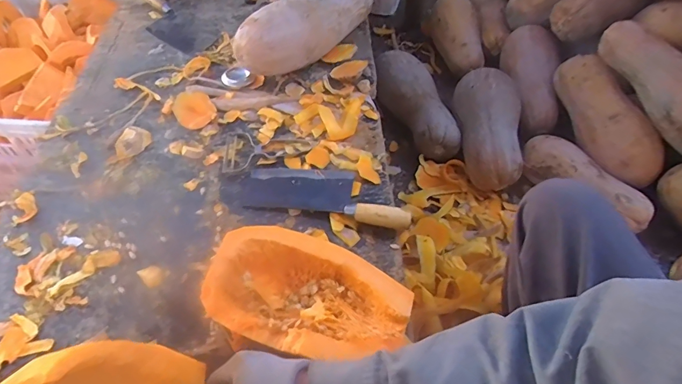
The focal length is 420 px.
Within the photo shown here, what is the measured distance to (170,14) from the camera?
94.5cm

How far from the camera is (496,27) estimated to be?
1.274 meters

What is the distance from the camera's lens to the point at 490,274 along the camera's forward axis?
79.0 centimetres

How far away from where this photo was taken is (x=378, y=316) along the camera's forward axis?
505mm

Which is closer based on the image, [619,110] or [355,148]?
[355,148]

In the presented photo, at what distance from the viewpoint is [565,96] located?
1.089 m

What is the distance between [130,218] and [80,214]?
0.262ft

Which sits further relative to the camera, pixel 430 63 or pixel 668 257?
pixel 430 63

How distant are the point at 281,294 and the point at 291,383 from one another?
0.533ft

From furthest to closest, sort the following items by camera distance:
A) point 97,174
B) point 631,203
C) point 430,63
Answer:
1. point 430,63
2. point 631,203
3. point 97,174

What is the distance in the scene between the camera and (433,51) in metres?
1.380

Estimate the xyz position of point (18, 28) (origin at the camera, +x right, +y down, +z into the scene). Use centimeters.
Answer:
(-81.0, -41.0, 105.1)

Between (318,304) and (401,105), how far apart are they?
28.69 inches

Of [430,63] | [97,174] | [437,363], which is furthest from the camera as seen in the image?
[430,63]

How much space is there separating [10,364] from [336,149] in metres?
0.529

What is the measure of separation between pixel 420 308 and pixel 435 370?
35.7 centimetres

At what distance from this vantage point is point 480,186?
3.354 ft

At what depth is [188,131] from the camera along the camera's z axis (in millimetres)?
755

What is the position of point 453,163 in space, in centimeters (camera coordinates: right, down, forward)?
(28.0, -7.2, 104.4)

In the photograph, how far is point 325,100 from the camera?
0.797 meters

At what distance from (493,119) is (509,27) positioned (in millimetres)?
460

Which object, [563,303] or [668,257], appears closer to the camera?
[563,303]

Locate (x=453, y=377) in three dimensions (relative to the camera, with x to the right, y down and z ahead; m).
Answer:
(0.094, 0.153, 0.351)
